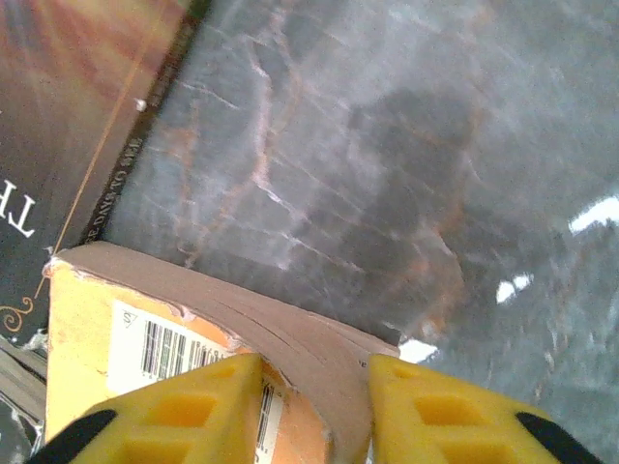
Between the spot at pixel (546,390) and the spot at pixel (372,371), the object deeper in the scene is the spot at pixel (546,390).
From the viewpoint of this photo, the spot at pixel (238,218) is 11.4 cm away.
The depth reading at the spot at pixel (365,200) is 10.4 cm.
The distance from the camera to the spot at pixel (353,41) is 9.5 cm.
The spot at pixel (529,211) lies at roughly 9.4 cm from the camera.
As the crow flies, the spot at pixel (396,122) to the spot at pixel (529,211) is 4.0 cm.
